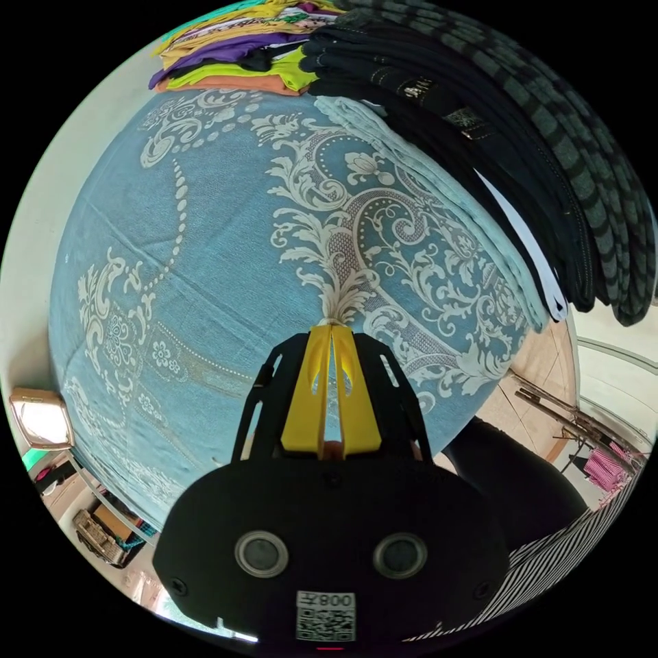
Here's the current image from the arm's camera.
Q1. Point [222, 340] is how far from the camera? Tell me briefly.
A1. The depth of point [222, 340] is 26 centimeters.

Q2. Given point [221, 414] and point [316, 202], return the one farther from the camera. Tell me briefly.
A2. Measured from the camera, the farther of point [221, 414] and point [316, 202] is point [221, 414].

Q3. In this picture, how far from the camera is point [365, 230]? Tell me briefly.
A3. In this image, the depth of point [365, 230] is roughly 23 centimeters.

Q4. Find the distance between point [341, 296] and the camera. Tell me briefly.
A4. Relative to the camera, point [341, 296] sits at a depth of 25 centimeters.

